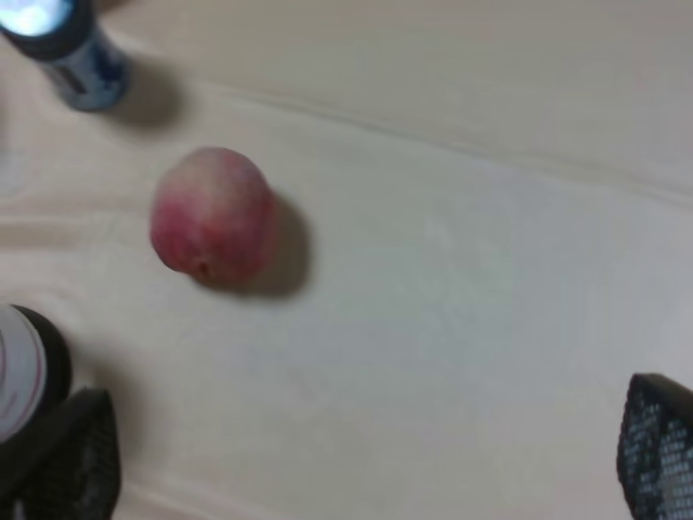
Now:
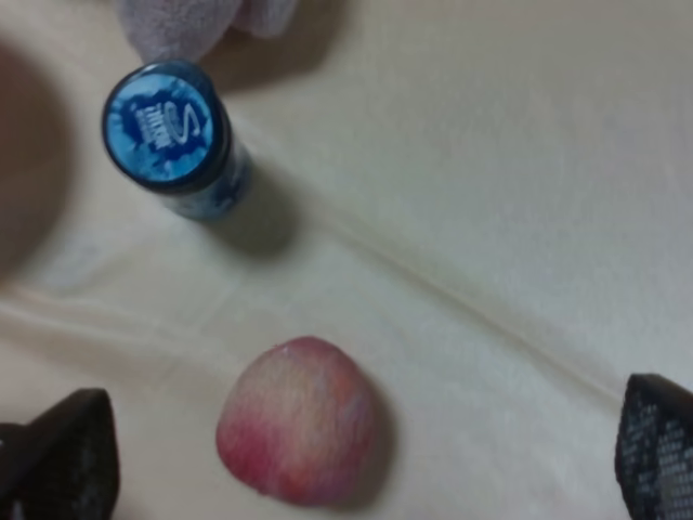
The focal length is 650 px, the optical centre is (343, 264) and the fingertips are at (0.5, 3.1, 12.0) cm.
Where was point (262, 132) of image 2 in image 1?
[135, 38]
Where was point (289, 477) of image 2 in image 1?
[205, 225]
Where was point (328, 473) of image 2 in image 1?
[237, 220]
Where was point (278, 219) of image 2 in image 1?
[163, 96]
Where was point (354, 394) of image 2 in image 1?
[242, 164]
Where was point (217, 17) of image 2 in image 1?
out of view
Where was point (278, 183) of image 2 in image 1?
[156, 70]
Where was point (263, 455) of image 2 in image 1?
[181, 216]
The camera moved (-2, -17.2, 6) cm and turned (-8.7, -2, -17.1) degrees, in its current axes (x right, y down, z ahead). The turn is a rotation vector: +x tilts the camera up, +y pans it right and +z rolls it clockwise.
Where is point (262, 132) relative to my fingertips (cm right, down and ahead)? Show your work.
Match in image 1: (135, 38)
Lens distortion: small
With the camera's turn undone = (135, 38) rotated by (8.7, 2, 17.1) degrees = (240, -129)
Shift in y = -129 - 132 = -261 px
Pixels from centre = -129 - 264 = -393 px
Depth = (focal length · move down - pixels from centre · move ahead) / shift = (650 · (-17.2) - (-393) · 6) / (-261) = (-11180 - (-2358)) / (-261) = -8822 / (-261) = 33.8 cm
Right of the camera = (x - centre x) · depth / focal length = (262 - 343) · 33.8 / 650 = -4.2 cm
Down from the camera = (y - centre y) · depth / focal length = (132 - 264) · 33.8 / 650 = -6.9 cm
Offset = (right, down, depth) - fingertips = (-4.2, -6.9, 33.8) - (0.5, 3.1, 12.0) = (-4.7, -10.0, 21.8) cm
Between the fingers? no
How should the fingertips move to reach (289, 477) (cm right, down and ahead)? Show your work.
Match in image 1: (205, 225)
Lens distortion: small
With the camera's turn undone = (205, 225) rotated by (8.7, 2, 17.1) degrees = (258, 90)
Shift in y = 90 - 477 = -387 px
Pixels from centre = 90 - 264 = -174 px
Depth = (focal length · move down - pixels from centre · move ahead) / shift = (650 · (-17.2) - (-174) · 6) / (-387) = (-11180 - (-1044)) / (-387) = -10136 / (-387) = 26.2 cm
Right of the camera = (x - centre x) · depth / focal length = (289 - 343) · 26.2 / 650 = -2.2 cm
Down from the camera = (y - centre y) · depth / focal length = (477 - 264) · 26.2 / 650 = 8.6 cm
Offset = (right, down, depth) - fingertips = (-2.2, 8.6, 26.2) - (0.5, 3.1, 12.0) = (-2.7, 5.5, 14.2) cm
Between the fingers? no
